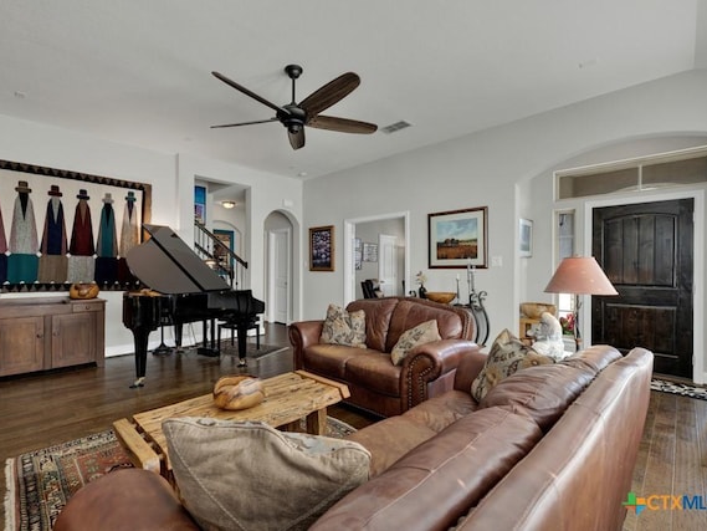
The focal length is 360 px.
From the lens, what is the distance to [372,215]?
5851 millimetres

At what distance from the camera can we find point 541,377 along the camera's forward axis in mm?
1314

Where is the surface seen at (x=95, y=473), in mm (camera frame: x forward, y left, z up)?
(2031, 1515, -1215)

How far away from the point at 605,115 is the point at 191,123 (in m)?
4.45

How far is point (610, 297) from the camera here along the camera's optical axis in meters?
4.67

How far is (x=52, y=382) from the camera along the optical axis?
3598 millimetres

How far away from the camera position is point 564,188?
208 inches

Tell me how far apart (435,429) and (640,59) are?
3.42 m

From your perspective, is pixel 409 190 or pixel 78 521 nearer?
pixel 78 521

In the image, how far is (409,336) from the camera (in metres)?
2.94

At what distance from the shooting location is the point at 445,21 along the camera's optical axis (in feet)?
8.38

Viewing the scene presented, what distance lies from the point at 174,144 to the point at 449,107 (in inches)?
143

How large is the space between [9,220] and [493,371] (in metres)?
5.22

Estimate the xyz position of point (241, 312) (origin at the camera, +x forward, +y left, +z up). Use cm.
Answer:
(440, 140, -59)

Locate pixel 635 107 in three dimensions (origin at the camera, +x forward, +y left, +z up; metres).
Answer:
(3.52, -2.67, 1.50)

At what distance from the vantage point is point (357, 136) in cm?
468

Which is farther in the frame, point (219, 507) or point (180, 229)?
point (180, 229)

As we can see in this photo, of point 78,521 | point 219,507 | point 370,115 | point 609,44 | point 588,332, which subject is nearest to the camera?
point 219,507

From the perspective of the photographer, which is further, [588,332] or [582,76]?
[588,332]

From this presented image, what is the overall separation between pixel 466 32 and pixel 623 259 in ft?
11.5

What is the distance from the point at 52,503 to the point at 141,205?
4.03 meters

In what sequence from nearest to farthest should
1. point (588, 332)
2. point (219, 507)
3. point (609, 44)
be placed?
1. point (219, 507)
2. point (609, 44)
3. point (588, 332)

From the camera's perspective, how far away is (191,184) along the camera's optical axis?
5370 millimetres
